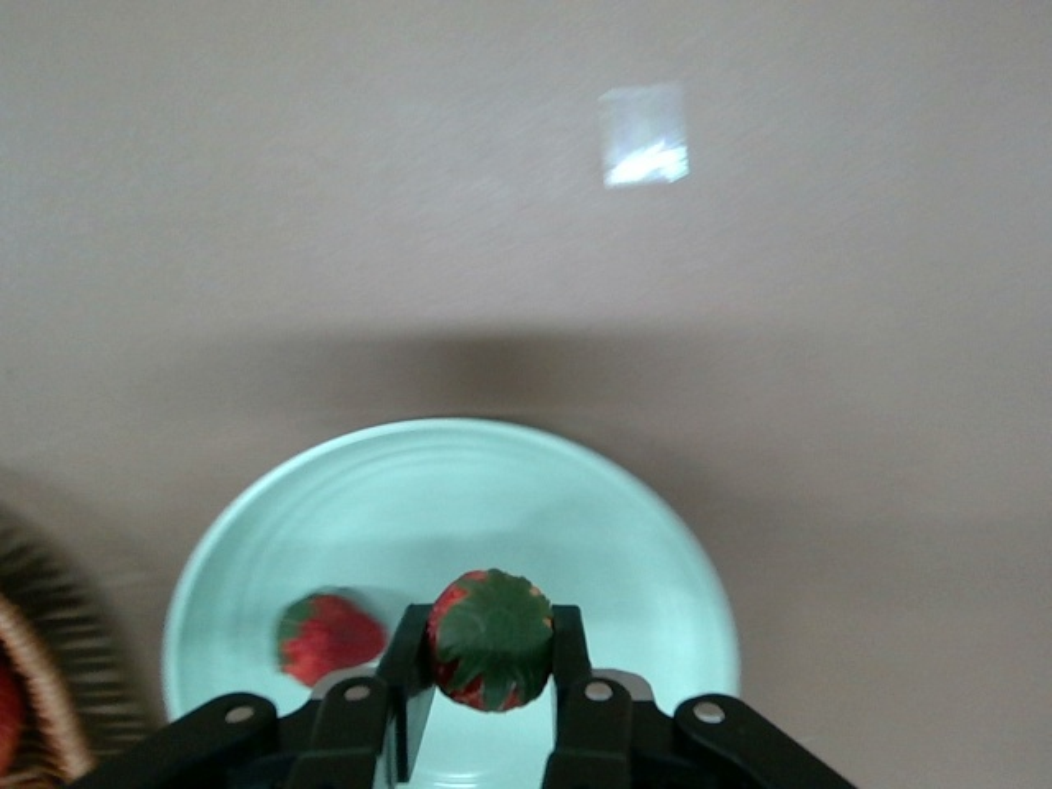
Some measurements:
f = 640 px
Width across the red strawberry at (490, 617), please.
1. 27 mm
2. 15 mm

1

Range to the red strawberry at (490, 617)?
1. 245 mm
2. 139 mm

2

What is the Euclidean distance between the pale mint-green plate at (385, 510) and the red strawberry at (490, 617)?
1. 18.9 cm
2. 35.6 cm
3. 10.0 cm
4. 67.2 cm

3

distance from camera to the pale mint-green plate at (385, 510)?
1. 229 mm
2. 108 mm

1

